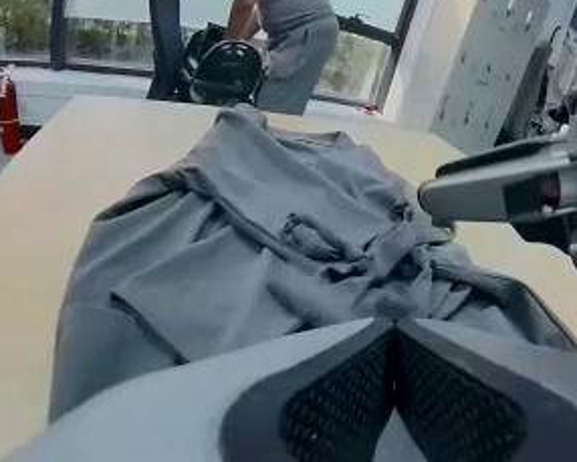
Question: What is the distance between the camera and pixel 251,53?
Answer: The camera is 1305 mm from pixel 251,53.

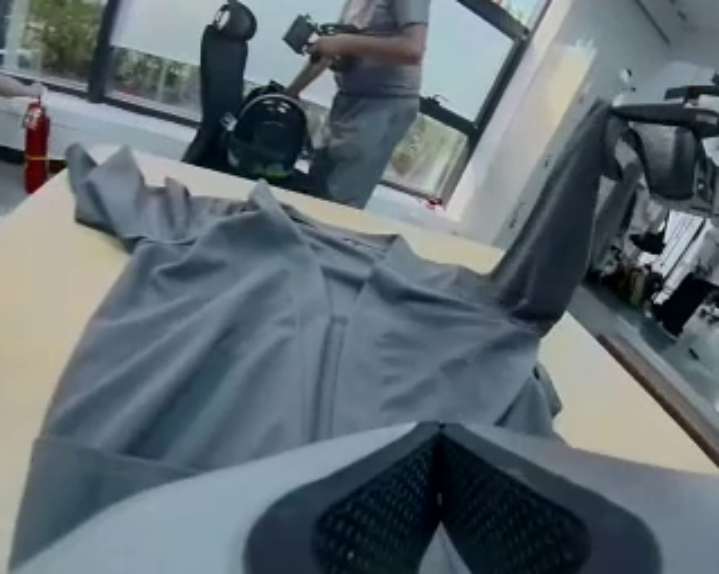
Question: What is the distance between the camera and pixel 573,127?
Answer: The camera is 1653 mm from pixel 573,127.

